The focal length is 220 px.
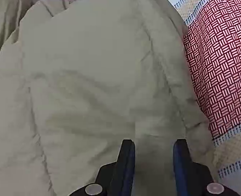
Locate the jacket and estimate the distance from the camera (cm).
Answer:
(71,83), 14.5 cm

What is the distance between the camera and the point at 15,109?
0.16 meters

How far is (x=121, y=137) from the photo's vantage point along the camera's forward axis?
0.449ft

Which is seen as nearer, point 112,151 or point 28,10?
point 112,151

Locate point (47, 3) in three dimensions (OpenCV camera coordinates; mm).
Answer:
(-82, -99, 217)

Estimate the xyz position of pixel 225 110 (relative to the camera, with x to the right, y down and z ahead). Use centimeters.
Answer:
(7.1, 0.9, 14.0)

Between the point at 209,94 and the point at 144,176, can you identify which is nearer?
the point at 144,176

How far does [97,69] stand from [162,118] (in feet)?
0.17

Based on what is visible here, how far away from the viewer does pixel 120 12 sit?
14.3 cm

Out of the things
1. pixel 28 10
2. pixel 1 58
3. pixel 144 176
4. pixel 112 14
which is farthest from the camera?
pixel 28 10

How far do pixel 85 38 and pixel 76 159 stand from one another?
7.9 centimetres

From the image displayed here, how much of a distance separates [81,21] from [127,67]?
49mm

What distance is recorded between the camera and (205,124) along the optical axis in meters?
0.13

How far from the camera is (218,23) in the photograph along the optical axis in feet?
0.49

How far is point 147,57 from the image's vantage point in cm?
14.2

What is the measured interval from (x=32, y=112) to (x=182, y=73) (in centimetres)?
10.7

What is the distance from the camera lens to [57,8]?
0.690 ft

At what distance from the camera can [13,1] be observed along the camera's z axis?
216 mm
